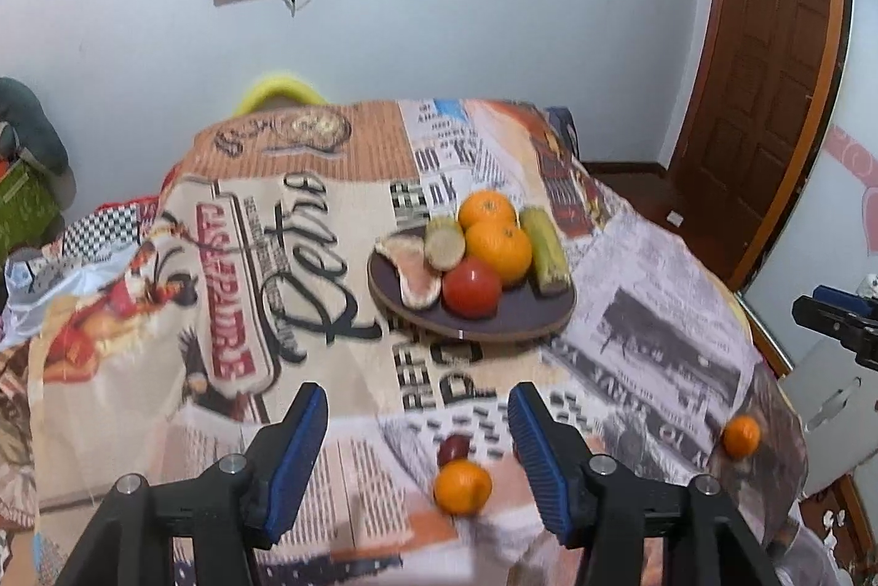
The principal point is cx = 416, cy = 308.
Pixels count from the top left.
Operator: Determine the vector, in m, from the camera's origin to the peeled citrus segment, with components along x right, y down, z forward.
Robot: -0.006, -0.018, 0.317
